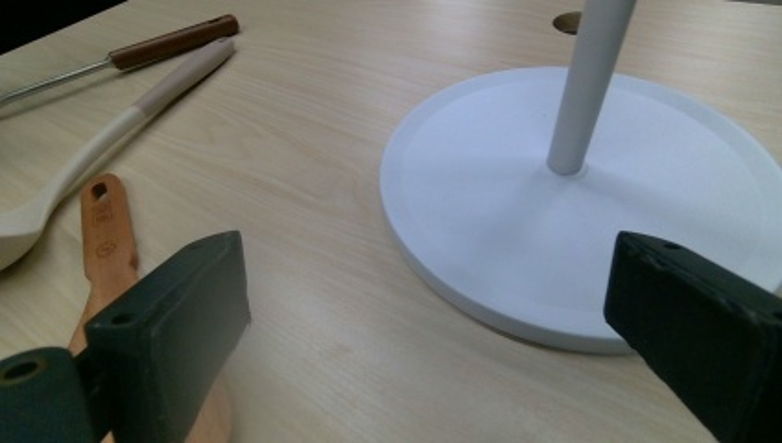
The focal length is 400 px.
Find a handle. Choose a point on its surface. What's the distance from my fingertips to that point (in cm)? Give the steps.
Where the fingertips would meet: at (421, 243), depth ≈ 11.2 cm
Handle: at (190, 37), depth ≈ 39.6 cm
Ahead = object depth - fingertip depth = 39.6 - 11.2 = 28.4 cm
Right of the fingertips ≈ -20.7 cm
Down from the fingertips ≈ -18.8 cm
Total distance = √(ahead² + right² + down²) = √(28.4² + (-20.7)² + (-18.8)²) = 39.9 cm
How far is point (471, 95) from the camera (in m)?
0.276
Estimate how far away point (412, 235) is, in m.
0.200
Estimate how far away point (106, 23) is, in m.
0.485
